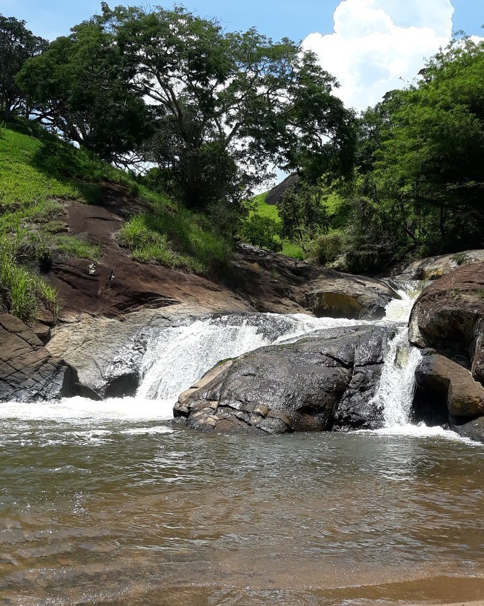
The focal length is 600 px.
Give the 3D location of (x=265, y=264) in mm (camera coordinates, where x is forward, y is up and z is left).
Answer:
(23572, 1491, -922)

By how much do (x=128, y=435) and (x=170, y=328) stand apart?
20.4 ft

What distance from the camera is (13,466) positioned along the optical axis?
698 cm

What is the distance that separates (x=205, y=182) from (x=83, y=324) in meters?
12.5

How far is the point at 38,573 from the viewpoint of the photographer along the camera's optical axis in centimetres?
413

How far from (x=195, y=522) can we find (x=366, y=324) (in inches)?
357

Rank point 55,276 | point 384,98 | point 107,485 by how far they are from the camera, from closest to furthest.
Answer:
1. point 107,485
2. point 55,276
3. point 384,98

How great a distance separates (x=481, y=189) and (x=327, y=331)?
40.2ft

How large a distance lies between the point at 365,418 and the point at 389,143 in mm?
18606

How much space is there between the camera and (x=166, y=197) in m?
25.6

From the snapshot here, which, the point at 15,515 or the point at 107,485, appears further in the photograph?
the point at 107,485

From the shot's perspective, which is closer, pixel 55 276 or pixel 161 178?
pixel 55 276

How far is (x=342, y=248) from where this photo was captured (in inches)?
1115

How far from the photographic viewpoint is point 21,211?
19.8 meters

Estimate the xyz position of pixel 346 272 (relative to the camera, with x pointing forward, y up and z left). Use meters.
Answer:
(27.64, 1.42, -4.83)

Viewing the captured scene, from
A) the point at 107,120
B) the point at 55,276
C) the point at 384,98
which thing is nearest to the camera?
the point at 55,276

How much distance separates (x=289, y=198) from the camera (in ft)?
122

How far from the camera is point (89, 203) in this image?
2155cm

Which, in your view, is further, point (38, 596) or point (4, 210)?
point (4, 210)

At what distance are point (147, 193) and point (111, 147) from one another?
2.29 metres

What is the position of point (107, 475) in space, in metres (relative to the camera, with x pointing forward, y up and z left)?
(6.75, -1.94, 1.51)

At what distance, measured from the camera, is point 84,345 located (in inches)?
576

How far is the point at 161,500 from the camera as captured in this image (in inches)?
230
